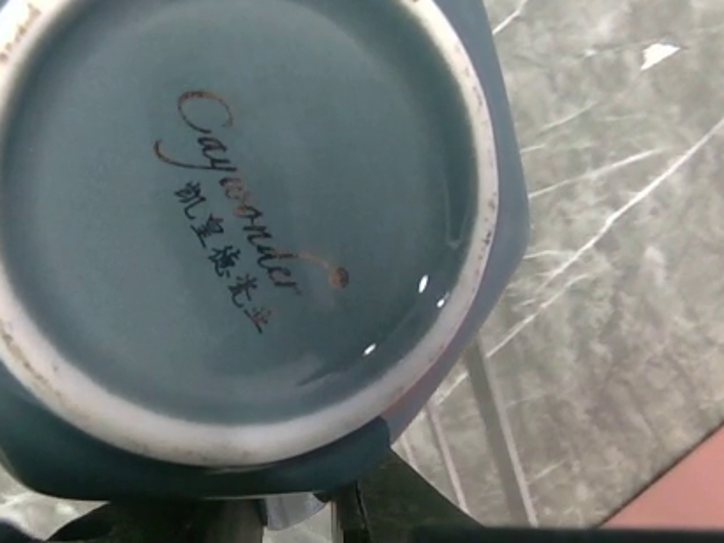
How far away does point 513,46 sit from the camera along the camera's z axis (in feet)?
0.952

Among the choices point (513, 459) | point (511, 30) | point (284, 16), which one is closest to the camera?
point (284, 16)

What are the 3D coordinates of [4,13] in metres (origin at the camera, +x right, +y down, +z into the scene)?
(-0.025, -0.018, 0.048)

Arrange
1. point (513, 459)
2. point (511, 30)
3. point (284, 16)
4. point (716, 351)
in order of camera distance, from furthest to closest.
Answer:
point (716, 351), point (513, 459), point (511, 30), point (284, 16)

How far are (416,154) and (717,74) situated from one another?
0.310m

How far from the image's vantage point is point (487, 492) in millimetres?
310

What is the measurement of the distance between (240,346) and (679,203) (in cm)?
30.6

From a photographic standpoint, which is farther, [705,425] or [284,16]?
[705,425]

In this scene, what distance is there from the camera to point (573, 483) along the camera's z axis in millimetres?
323

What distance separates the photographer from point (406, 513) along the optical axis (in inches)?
3.09

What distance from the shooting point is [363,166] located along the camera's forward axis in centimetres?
6.1

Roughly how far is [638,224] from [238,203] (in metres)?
0.292

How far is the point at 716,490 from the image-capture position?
0.304m

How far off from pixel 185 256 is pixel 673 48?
0.311 metres

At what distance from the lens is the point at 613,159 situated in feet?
1.016

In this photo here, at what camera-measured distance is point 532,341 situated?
12.13 inches

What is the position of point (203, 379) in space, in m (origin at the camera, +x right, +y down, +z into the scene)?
(-0.014, 0.009, 0.059)

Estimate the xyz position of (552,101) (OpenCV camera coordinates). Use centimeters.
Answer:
(7.9, -7.1, 29.8)

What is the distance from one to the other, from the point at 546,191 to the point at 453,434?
4.40 inches

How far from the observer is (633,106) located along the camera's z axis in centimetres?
31.0

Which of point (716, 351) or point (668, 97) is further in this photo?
point (716, 351)

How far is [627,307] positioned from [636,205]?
0.046 m

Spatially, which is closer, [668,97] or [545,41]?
[545,41]
